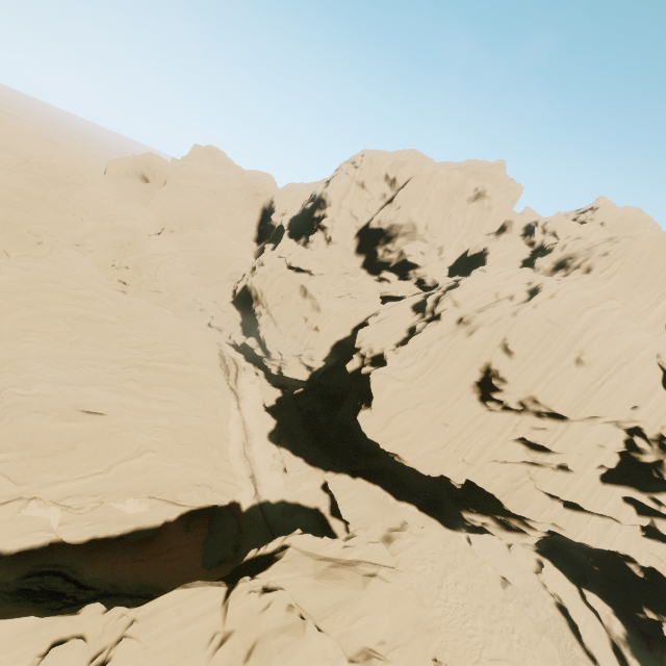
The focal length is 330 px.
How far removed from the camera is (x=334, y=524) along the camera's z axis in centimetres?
4056

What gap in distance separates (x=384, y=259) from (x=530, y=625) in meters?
44.9

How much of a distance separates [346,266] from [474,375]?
28.1 m

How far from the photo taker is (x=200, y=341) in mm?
41562

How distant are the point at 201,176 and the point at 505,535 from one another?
83250 millimetres

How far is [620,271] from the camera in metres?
35.7

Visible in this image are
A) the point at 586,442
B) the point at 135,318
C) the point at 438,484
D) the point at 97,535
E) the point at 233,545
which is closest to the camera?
the point at 97,535

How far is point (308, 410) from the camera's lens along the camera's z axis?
4603 centimetres

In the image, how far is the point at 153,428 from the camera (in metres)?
29.7

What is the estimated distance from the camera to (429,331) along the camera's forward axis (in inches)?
1481

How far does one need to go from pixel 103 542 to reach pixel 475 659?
1108 inches

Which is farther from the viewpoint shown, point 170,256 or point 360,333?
point 170,256

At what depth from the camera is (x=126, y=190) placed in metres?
67.2

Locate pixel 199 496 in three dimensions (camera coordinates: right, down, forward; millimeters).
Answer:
(-12392, 15189, 30859)

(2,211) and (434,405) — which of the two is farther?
(2,211)

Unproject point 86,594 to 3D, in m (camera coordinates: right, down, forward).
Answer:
(-18.18, 19.33, 24.59)

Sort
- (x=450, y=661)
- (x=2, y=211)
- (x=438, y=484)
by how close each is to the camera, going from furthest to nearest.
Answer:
(x=2, y=211), (x=438, y=484), (x=450, y=661)

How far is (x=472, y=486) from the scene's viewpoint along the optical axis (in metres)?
34.0

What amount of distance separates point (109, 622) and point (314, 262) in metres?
44.0

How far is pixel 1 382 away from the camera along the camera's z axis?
25266mm

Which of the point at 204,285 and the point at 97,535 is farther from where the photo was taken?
the point at 204,285

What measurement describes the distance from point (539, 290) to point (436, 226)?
1887cm

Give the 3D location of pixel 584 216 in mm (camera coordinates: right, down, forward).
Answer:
(41508, -19164, 55000)
